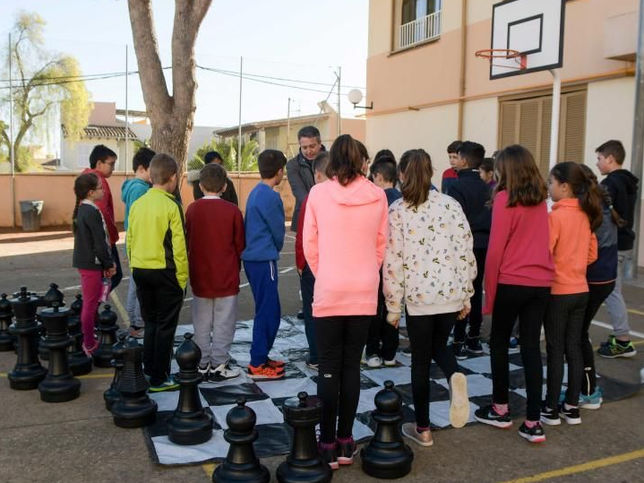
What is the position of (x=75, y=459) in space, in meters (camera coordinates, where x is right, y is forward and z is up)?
(-1.35, 3.54, -1.19)

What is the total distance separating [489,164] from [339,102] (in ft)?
67.1

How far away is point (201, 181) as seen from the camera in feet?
15.0

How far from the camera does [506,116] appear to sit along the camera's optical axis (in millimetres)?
13188

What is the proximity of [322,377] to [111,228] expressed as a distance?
3246 mm

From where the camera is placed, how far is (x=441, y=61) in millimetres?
15092

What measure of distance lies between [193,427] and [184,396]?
7.4 inches

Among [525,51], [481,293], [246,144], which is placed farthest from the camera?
[246,144]

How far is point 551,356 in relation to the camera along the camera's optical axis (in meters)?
3.85

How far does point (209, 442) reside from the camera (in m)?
3.70

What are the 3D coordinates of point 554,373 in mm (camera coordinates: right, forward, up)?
(1439, 3864, -813)

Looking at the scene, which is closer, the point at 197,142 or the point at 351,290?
the point at 351,290

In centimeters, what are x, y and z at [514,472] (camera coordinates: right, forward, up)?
(103, 336, -124)

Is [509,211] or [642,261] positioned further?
[642,261]

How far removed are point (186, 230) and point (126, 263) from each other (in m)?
7.08

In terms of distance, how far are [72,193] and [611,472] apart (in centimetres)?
1745

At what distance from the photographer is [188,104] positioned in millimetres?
13589

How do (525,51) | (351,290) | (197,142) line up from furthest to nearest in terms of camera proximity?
(197,142)
(525,51)
(351,290)

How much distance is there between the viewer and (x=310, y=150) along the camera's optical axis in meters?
5.77

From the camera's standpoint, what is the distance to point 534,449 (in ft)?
12.0

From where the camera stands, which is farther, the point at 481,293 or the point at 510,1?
the point at 510,1

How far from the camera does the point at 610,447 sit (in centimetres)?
366

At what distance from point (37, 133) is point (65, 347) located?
2127cm
